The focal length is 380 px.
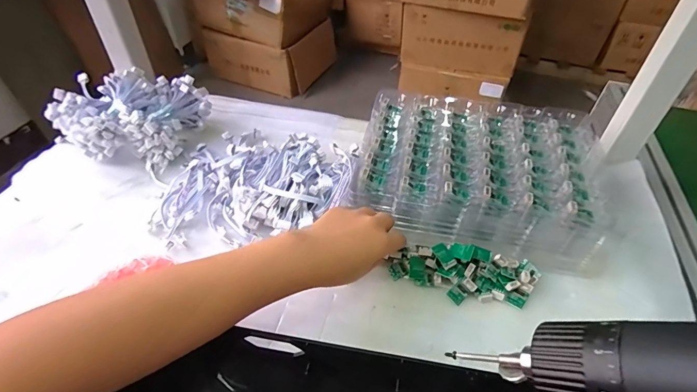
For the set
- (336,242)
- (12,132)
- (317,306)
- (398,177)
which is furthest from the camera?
(12,132)

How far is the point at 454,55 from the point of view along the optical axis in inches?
75.32

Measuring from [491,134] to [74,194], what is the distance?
0.53 m

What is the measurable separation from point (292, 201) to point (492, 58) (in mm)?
1757

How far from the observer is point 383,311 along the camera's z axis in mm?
378

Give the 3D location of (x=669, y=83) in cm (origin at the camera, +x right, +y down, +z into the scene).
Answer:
(38.1, -13.3, 44.4)

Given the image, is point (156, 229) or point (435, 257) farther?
point (156, 229)

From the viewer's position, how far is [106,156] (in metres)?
0.53

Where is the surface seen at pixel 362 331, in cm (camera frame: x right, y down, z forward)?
(1.4, 13.0, 36.4)

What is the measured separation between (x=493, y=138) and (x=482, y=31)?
1.57 meters

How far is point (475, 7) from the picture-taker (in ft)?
5.59

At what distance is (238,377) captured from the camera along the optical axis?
32.4 cm

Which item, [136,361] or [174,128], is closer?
[136,361]

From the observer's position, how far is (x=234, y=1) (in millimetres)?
2083

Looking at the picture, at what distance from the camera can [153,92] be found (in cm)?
55.2

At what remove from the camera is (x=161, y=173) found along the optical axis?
525mm

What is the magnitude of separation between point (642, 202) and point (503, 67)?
1.57 meters

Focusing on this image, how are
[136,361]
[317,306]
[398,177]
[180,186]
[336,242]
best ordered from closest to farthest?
[136,361] → [336,242] → [317,306] → [398,177] → [180,186]

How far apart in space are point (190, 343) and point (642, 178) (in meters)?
0.56

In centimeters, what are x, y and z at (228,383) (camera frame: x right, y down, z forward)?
(-9.9, 15.7, 32.0)

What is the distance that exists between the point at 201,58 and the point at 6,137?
3.766ft

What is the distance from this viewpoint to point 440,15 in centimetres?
179.7
